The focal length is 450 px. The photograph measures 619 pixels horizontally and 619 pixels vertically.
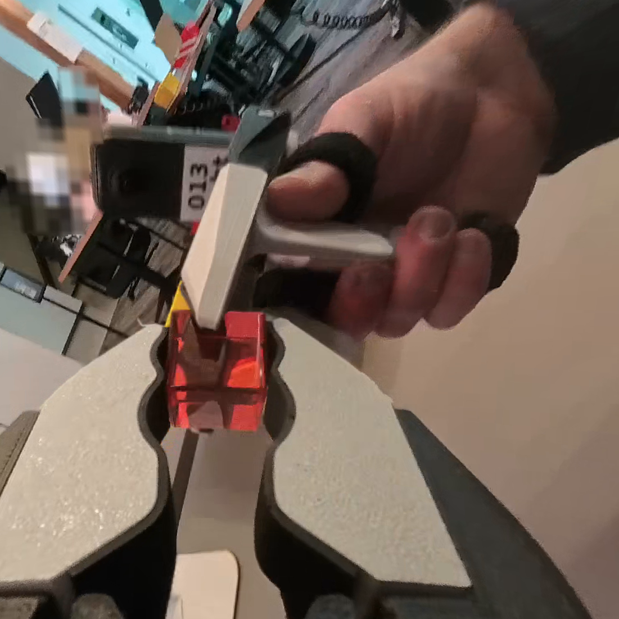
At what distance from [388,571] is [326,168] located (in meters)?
0.126

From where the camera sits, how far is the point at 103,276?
298.8cm

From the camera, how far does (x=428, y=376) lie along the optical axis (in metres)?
0.380

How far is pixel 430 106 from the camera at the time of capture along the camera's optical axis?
199mm

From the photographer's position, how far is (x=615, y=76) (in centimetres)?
21.9

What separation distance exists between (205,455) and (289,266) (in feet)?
1.508

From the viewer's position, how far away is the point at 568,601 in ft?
0.209

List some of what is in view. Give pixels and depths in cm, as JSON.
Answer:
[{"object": "grey table", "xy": [613, 409], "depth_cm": 27.9}, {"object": "cube", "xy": [217, 371], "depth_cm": 10.9}]

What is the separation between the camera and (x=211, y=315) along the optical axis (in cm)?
10.7

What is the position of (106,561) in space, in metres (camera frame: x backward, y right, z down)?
(-0.056, -0.029, 0.036)

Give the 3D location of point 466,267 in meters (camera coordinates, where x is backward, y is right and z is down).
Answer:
(-0.197, 0.058, -0.014)

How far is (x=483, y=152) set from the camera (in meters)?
0.214

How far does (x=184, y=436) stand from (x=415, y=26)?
2417 mm

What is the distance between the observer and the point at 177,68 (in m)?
3.512
